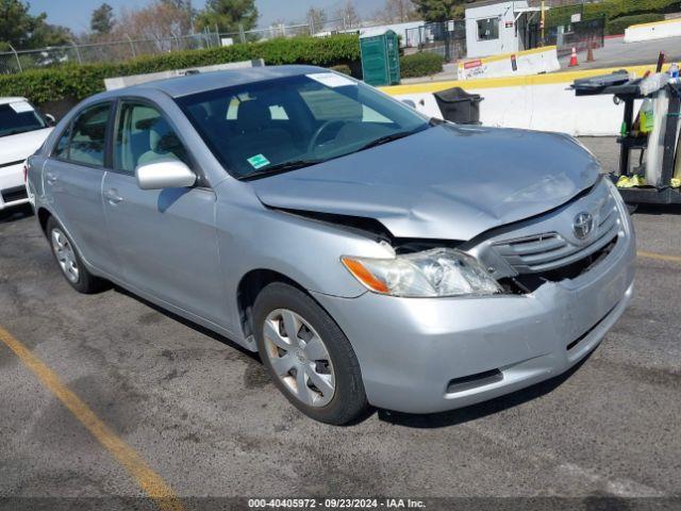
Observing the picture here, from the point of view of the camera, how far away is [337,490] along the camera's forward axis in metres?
2.76

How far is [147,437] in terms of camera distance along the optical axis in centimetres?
335

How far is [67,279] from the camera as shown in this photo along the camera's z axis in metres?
5.80

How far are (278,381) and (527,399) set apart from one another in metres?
1.27

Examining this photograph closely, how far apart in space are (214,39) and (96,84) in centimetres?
815

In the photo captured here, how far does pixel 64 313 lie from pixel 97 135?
1627 mm

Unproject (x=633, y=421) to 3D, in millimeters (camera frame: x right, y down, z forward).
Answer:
(1352, 763, 2953)

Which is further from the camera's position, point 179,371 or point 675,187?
point 675,187

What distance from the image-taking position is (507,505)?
8.32 feet

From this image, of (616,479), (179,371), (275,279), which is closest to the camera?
(616,479)

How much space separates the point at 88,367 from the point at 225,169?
1811 mm

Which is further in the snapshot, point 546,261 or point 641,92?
point 641,92

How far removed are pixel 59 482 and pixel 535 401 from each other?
7.71 ft

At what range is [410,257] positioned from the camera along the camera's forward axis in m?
2.65

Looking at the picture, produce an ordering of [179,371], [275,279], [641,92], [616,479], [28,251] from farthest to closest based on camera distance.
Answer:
[28,251] > [641,92] > [179,371] > [275,279] > [616,479]

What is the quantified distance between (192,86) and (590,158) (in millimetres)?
2390

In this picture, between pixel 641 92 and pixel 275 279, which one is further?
pixel 641 92

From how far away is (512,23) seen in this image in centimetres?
3550

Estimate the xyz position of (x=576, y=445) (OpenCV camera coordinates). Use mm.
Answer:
(1043, 841, 2834)

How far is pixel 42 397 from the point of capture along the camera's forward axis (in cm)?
393

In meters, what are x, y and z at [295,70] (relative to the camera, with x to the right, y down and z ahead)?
(-0.31, -1.26, 4.39)

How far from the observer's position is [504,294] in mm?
2637

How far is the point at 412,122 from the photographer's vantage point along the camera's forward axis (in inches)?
163
